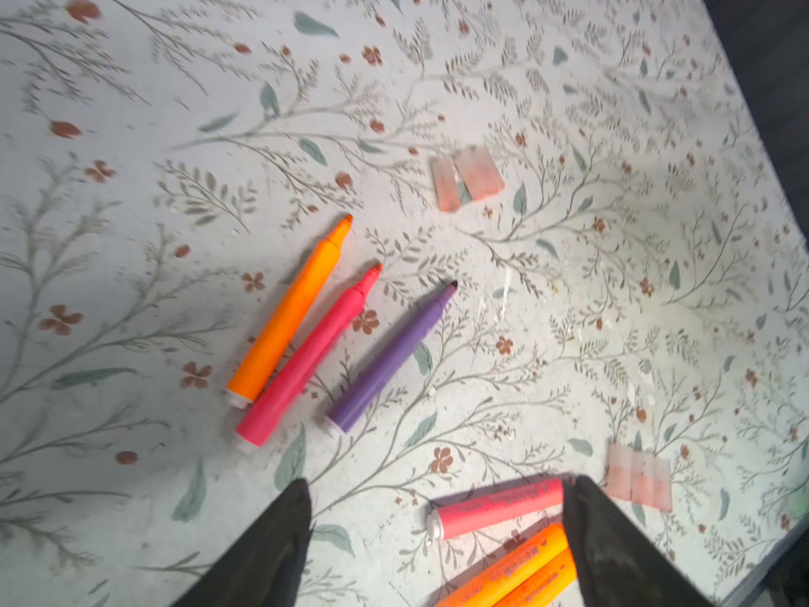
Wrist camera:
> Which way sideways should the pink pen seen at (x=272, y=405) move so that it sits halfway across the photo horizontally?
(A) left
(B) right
(B)
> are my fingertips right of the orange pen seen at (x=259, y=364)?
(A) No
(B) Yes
(B)
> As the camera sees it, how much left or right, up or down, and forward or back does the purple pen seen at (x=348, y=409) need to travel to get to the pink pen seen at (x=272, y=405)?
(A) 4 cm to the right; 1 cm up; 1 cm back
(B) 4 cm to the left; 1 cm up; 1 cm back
(B)
